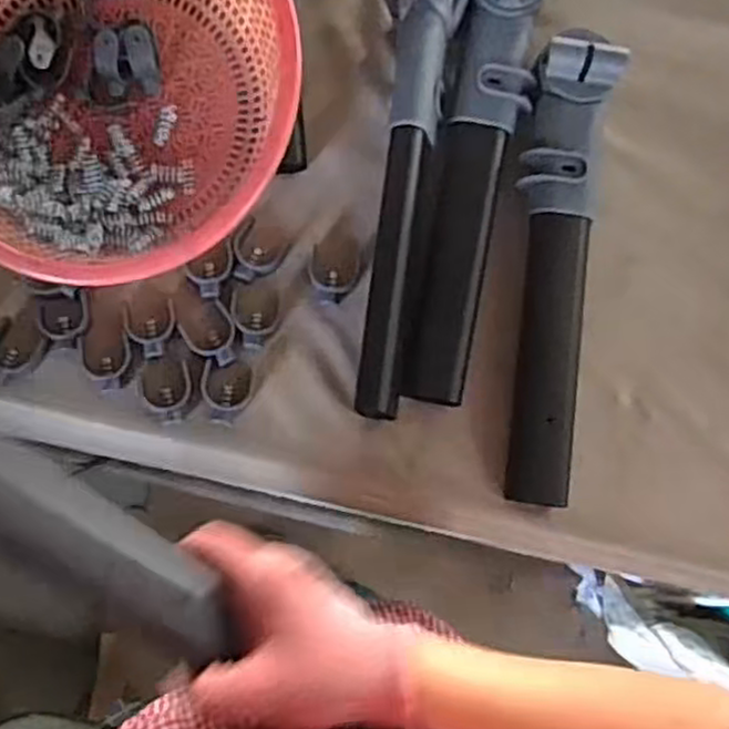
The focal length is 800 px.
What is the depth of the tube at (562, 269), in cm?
63.6
